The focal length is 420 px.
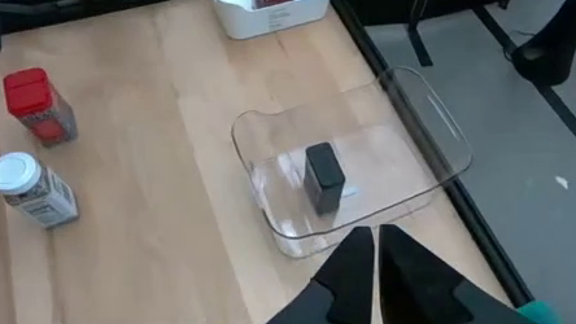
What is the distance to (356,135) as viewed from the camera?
2.004ft

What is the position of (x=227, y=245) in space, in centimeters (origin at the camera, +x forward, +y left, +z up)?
(53.1, 7.3, -10.4)

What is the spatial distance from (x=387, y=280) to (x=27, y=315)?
531 millimetres

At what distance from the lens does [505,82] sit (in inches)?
68.97

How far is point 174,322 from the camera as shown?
0.486 meters

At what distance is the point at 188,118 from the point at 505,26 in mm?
1854

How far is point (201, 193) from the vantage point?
1.858ft

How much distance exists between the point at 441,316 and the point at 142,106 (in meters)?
0.632

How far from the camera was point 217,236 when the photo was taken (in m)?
0.537

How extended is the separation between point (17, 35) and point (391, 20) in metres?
1.518

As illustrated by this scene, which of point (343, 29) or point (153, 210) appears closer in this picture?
point (153, 210)

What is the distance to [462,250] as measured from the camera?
1.712 ft

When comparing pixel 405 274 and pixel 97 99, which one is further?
pixel 97 99

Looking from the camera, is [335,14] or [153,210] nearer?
[153,210]

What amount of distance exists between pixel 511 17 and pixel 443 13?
366 millimetres

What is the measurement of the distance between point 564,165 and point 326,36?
1.344 m

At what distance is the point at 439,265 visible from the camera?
0.077 m

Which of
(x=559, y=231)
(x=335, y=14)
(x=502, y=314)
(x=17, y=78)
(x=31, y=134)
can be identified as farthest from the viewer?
(x=559, y=231)

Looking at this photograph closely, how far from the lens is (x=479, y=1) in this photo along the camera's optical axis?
191.5cm

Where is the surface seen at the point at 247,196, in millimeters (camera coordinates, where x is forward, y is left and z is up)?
(564, 52, -46)

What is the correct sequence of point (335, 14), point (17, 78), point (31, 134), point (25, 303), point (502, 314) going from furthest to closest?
point (335, 14)
point (31, 134)
point (17, 78)
point (25, 303)
point (502, 314)

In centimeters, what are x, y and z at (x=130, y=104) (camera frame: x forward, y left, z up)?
(63.9, 22.7, 8.4)

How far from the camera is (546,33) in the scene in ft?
5.449
